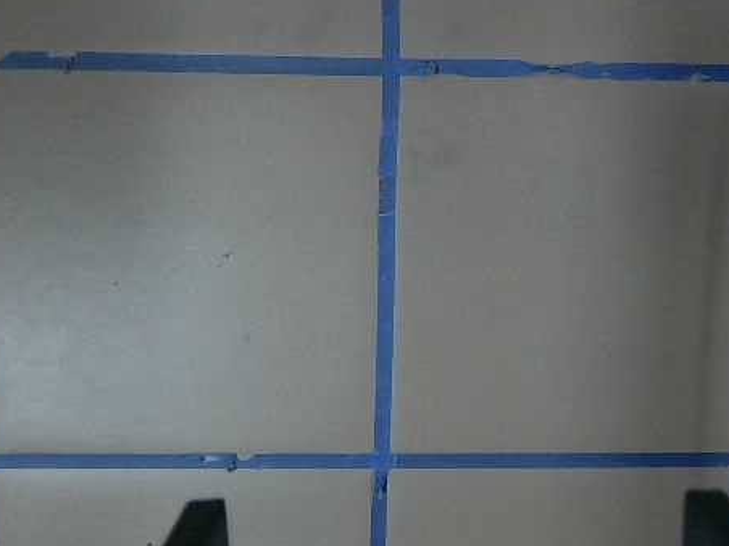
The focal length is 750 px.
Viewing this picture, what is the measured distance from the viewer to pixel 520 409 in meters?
0.463

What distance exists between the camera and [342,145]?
0.428 m

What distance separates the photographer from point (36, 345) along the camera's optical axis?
17.83 inches

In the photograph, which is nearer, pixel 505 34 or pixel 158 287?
pixel 505 34

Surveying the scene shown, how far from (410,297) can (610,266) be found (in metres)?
0.121

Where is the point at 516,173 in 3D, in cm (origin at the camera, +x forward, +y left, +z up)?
(43.1, -8.9, 5.8)

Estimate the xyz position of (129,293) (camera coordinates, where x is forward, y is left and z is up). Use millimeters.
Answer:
(446, 137, -12)

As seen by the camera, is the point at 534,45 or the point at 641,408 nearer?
the point at 534,45

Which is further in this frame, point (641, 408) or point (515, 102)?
point (641, 408)

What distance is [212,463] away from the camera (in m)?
0.470

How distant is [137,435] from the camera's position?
466mm

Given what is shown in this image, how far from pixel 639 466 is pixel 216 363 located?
0.271m

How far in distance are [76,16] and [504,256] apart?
27.5 centimetres

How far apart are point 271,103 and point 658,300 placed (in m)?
0.257

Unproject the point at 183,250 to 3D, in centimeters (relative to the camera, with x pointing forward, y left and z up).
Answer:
(44.1, 10.5, 1.3)

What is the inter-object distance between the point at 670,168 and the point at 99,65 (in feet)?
1.084

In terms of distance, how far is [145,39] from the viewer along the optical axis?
415mm

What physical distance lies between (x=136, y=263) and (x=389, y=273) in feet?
0.484

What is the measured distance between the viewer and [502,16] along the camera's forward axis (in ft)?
1.351

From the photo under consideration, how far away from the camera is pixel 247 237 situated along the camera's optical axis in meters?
0.439

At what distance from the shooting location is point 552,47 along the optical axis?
0.415 metres
